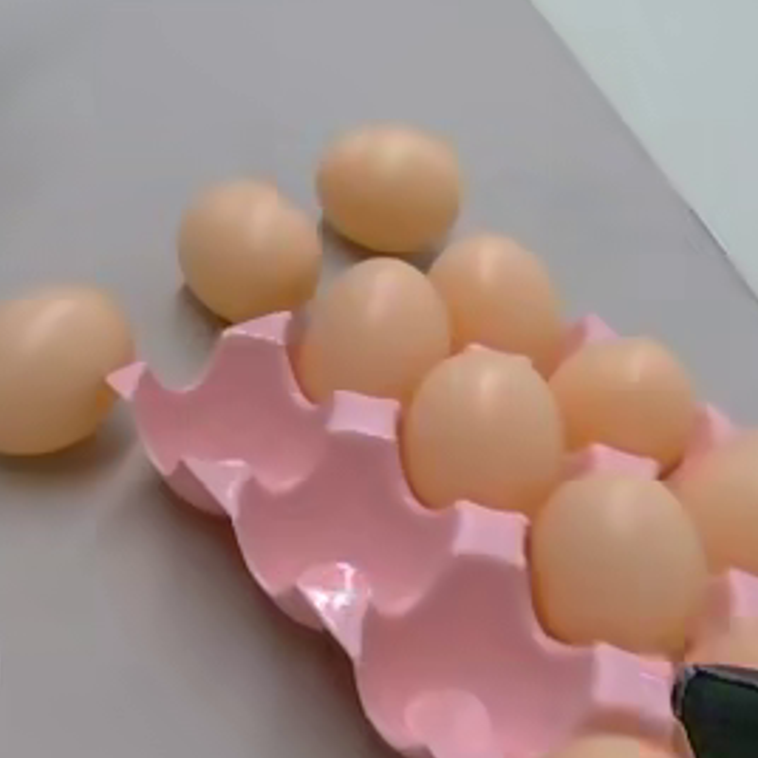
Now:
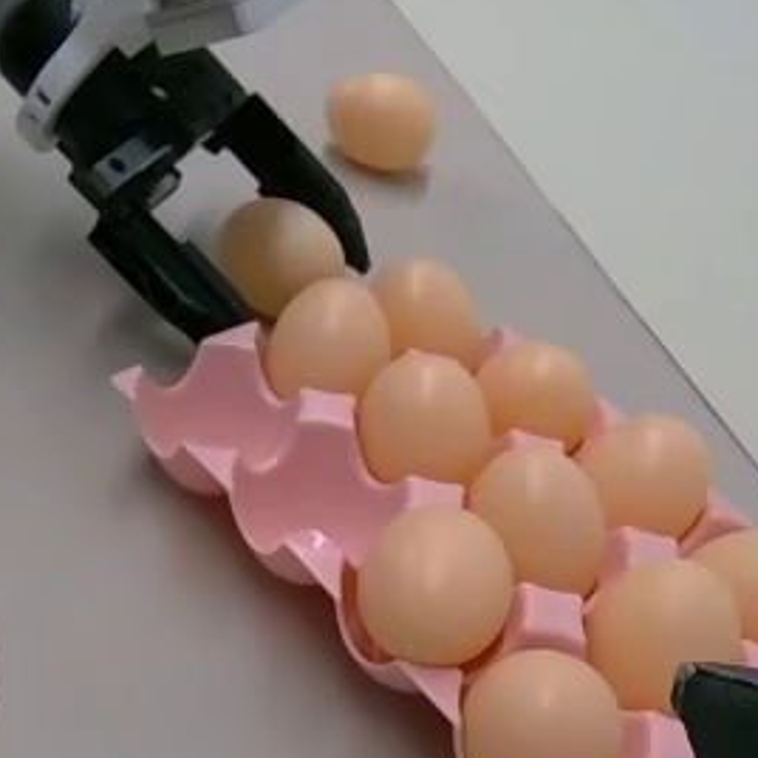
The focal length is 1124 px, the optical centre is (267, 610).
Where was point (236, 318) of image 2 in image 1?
[267, 306]
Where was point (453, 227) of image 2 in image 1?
[542, 207]
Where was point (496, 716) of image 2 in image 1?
out of view
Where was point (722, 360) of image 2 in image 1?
out of view
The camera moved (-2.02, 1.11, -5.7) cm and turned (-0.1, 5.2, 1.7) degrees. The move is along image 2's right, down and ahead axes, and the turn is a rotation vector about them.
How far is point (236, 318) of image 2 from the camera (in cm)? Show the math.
In image 1: (267, 306)
Lens distortion: small
Corrected for the turn = (267, 306) rotated by (0.1, -5.2, -1.7) degrees = (156, 304)
Shift in x = 156 - 236 = -80 px
Pixels from centre = 156 - 267 = -111 px
Depth = (focal length * move right - pixels from centre * move ahead) / shift = (1124 * (-2.02) - (-111) * (-5.7)) / (-80) = (-2270.48 - 632.7) / (-80) = -2903.18 / (-80) = 36.3 cm
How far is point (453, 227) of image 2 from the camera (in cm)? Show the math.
In image 1: (542, 207)
Lens distortion: small
Corrected for the turn = (542, 207) rotated by (0.1, -5.2, -1.7) degrees = (424, 205)
Shift in x = 424 - 453 = -29 px
Pixels from centre = 424 - 267 = 157 px
Depth = (focal length * move right - pixels from centre * move ahead) / shift = (1124 * (-2.02) - 157 * (-5.7)) / (-29) = (-2270.48 - (-894.9)) / (-29) = -1375.58 / (-29) = 47.4 cm
